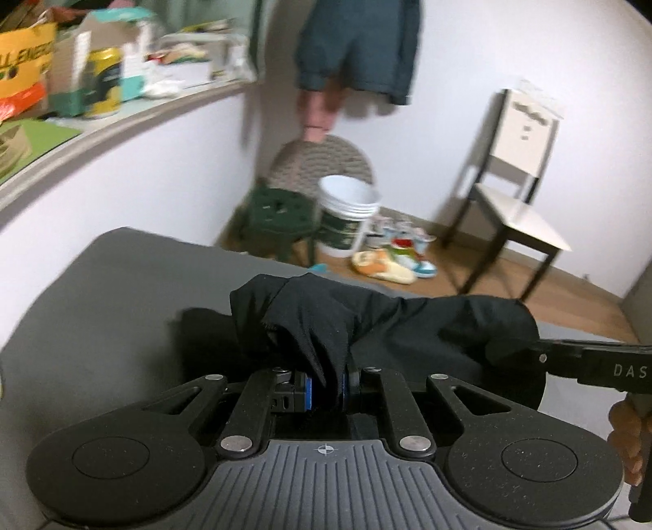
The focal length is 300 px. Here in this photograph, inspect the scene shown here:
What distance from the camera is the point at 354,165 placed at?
133.6 cm

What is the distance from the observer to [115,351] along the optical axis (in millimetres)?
234

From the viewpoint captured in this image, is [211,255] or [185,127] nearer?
[211,255]

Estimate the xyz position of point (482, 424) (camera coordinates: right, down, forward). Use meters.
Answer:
(0.039, 0.036, 0.063)

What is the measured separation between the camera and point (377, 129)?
4.009ft

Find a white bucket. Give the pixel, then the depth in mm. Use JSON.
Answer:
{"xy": [346, 215], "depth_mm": 1057}

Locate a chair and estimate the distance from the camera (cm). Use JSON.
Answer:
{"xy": [509, 191], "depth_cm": 131.4}

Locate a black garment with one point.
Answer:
(407, 321)

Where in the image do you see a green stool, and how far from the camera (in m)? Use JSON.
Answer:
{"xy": [277, 215], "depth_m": 0.929}

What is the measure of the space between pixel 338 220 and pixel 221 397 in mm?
1030

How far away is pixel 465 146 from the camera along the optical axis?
1222mm

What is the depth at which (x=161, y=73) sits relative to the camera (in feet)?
1.309

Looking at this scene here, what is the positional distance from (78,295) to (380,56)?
37.63 inches

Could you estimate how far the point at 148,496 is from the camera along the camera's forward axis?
4.0 centimetres

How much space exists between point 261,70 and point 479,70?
3.067 feet

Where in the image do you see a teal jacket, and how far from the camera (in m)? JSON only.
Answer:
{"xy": [359, 44], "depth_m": 0.652}

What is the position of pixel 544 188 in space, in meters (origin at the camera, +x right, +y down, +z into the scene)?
(1.188, -0.505, 1.284)

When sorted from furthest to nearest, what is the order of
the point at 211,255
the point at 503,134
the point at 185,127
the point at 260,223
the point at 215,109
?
1. the point at 503,134
2. the point at 260,223
3. the point at 215,109
4. the point at 185,127
5. the point at 211,255

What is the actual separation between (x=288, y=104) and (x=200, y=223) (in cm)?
68.0

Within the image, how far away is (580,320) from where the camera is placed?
136.0cm

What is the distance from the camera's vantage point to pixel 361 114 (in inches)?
46.41

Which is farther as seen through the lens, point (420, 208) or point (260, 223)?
point (420, 208)

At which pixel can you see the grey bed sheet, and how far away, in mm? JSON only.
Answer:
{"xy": [102, 294], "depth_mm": 273}
